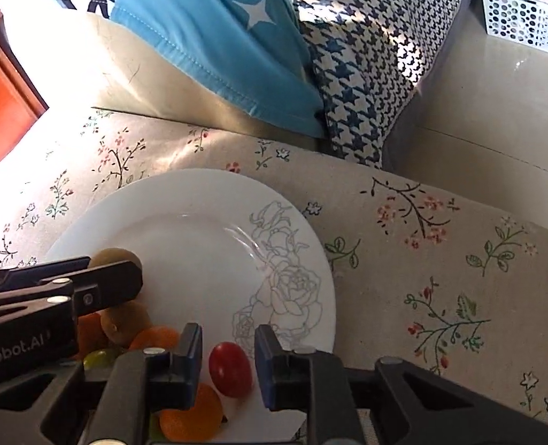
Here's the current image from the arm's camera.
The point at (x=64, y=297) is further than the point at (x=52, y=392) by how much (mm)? About 45 mm
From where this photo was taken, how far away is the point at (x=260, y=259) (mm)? About 214 mm
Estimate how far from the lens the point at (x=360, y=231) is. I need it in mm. About 217 mm
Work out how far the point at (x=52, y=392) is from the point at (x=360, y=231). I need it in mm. About 180 mm
